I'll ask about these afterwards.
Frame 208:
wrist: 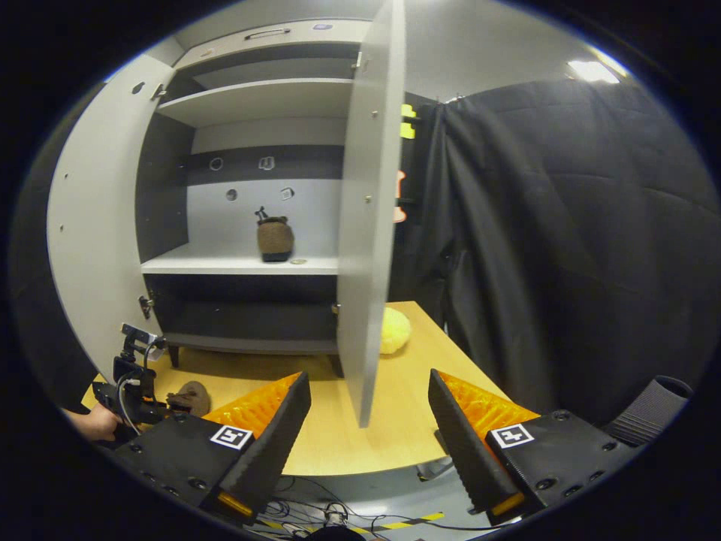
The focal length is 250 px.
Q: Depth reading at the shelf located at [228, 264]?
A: 17 inches
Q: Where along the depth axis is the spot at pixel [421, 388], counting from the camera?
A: 21 inches
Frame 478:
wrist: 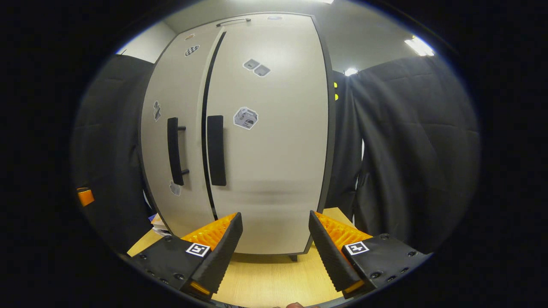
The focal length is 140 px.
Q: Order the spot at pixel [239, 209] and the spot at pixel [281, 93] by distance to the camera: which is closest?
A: the spot at pixel [281, 93]
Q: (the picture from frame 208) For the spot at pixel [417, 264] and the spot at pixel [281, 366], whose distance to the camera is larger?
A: the spot at pixel [417, 264]
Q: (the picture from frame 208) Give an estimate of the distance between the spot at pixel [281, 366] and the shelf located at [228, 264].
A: 13 inches
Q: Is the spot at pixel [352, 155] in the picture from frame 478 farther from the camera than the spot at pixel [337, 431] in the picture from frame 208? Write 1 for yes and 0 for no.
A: 1
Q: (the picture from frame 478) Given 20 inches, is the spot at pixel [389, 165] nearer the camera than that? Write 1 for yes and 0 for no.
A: 0
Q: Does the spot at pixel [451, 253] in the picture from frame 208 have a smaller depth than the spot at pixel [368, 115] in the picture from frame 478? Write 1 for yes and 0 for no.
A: 0
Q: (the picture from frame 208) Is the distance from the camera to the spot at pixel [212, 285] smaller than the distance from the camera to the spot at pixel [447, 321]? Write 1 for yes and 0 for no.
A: 1
